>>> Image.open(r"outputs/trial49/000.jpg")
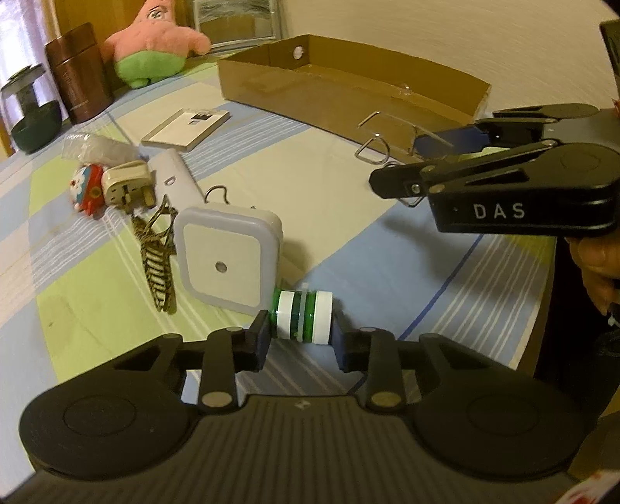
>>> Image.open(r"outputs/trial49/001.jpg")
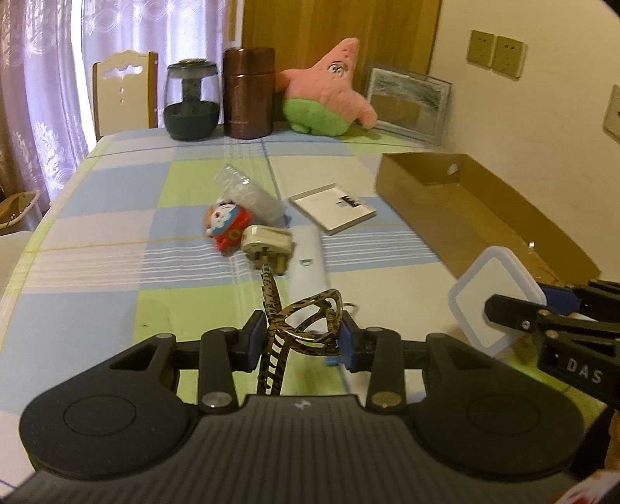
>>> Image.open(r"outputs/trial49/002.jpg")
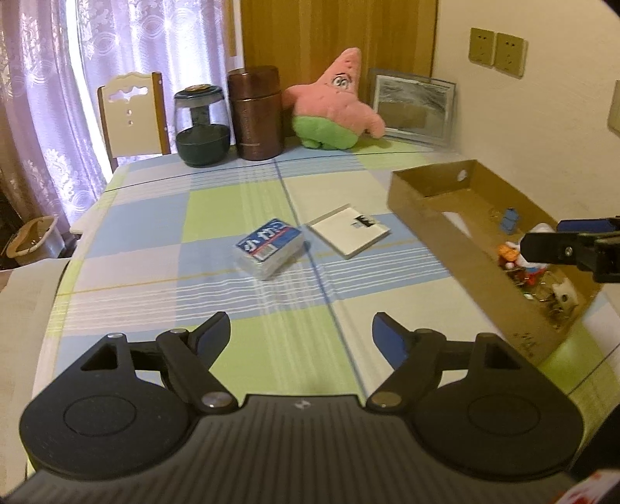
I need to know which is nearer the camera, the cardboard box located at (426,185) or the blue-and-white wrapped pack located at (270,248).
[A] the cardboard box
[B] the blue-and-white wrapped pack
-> B
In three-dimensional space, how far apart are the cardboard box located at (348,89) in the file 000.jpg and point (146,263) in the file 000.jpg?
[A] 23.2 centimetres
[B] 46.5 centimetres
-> A
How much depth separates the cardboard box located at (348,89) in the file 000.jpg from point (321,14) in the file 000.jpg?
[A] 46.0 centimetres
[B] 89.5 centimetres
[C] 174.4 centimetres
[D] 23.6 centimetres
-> D
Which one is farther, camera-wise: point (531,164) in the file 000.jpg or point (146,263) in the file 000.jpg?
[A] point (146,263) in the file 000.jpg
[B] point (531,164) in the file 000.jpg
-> A
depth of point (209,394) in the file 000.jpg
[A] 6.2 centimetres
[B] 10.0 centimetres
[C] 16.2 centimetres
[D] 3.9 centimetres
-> A
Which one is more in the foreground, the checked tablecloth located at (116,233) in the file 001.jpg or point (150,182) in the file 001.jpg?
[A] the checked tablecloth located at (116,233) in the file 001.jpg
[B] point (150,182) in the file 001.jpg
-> A
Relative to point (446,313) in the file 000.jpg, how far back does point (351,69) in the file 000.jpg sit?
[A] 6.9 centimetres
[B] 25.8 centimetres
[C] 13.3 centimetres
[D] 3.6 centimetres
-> B
